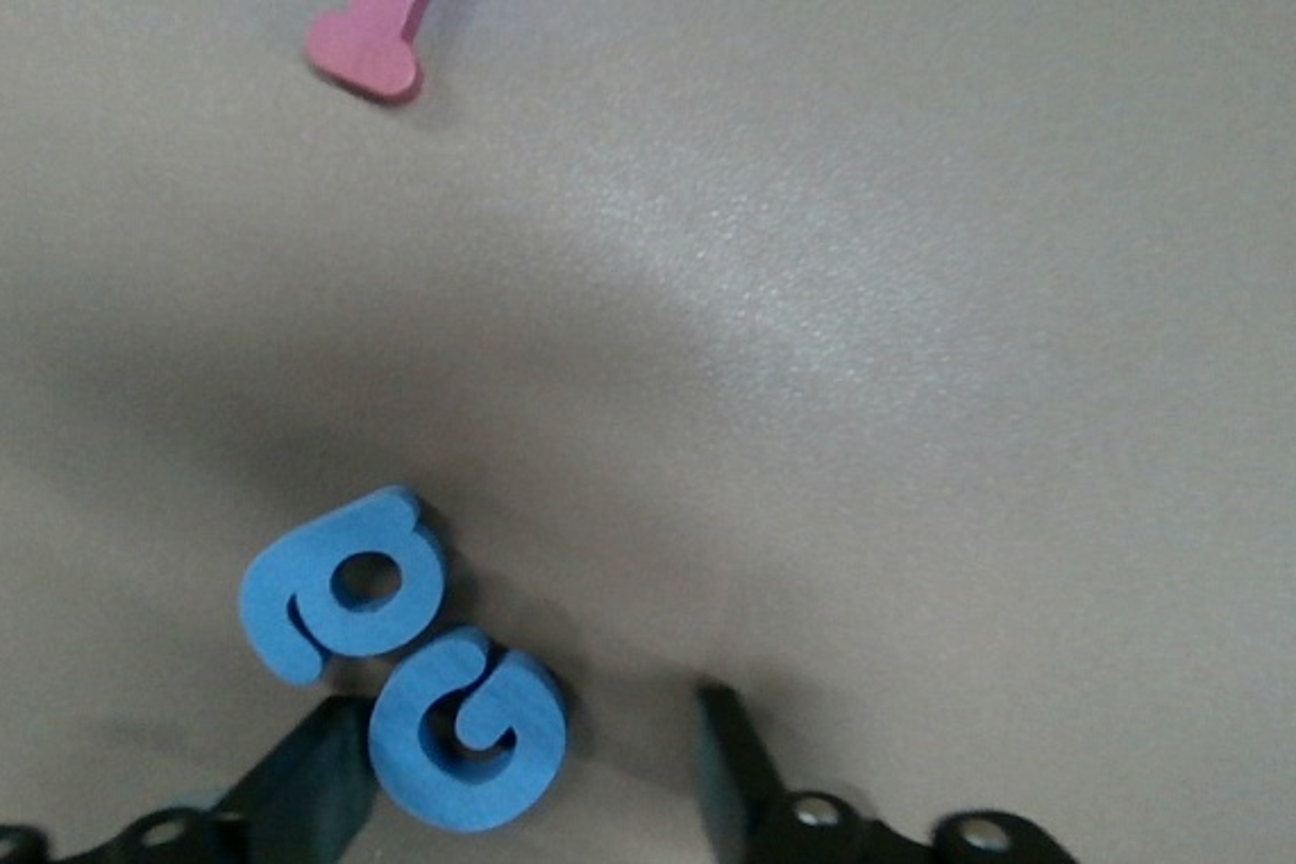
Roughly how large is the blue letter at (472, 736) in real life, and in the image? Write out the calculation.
Real size ≈ 3.1 cm
Opposite edges: (382, 689), (553, 778)
Size in pixels = sqrt((553 - 382)^2 + (778 - 689)^2) = 193 px
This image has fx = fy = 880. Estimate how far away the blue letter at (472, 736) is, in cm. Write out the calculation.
Depth = focal length * real size / size in pixels = 880 * 3.1 / 193 = 14.1 cm
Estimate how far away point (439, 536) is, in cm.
14.5
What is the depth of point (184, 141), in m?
0.137
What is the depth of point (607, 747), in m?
0.149
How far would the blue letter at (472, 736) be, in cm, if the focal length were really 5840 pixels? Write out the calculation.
Depth = focal length * real size / size in pixels = 5840 * 3.1 / 193 = 93.8 cm
